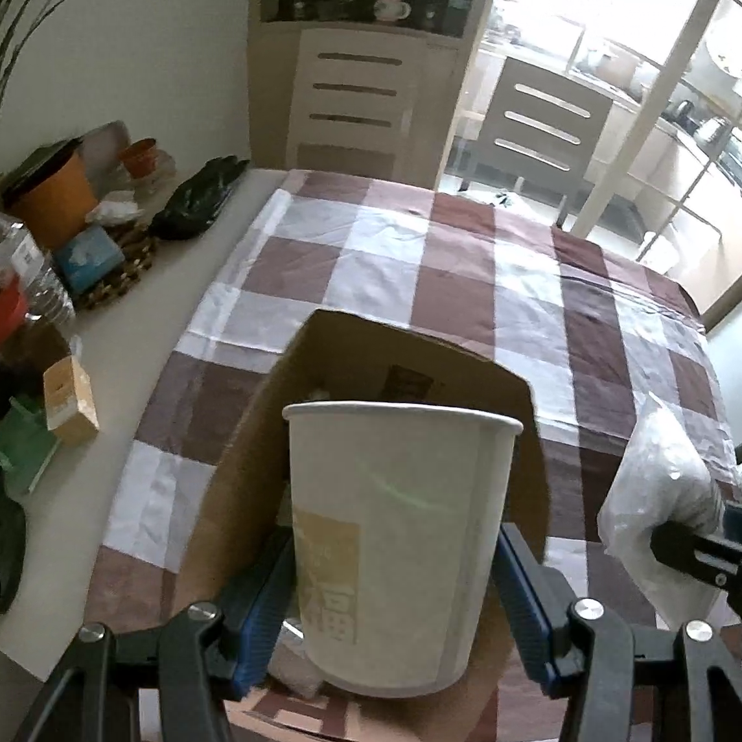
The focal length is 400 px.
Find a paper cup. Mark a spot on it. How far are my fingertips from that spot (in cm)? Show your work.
Where the fingertips would meet: pixel (395, 535), depth ≈ 13.1 cm
Paper cup: pixel (397, 491), depth ≈ 8.6 cm
Forward = object depth − fingertip depth = 8.6 − 13.1 = -4.5 cm
Right of the fingertips ≈ 0.0 cm
Down from the fingertips ≈ -2.2 cm
Straight-line distance = √(forward² + right² + down²) = √((-4.5)² + 0.0² + (-2.2)²) = 5.0 cm
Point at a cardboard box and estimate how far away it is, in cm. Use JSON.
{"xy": [347, 356], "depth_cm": 26.5}
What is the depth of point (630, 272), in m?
0.577
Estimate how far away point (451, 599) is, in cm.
9.1
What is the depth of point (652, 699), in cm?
30.3
